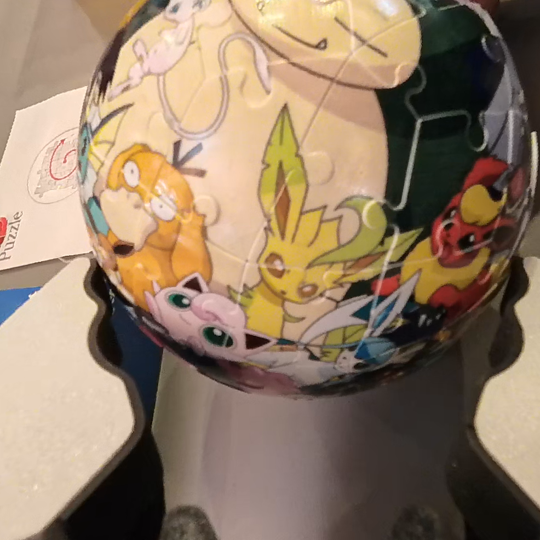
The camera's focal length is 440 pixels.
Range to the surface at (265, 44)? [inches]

3.2in from the camera.

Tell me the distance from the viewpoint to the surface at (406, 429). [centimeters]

Somewhere near 16.3cm.

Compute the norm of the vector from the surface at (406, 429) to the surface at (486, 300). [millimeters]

My estimate is 79mm.

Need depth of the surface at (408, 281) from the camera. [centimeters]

It's 8.8cm away.

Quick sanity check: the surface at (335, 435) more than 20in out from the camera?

nope

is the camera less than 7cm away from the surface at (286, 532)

nope

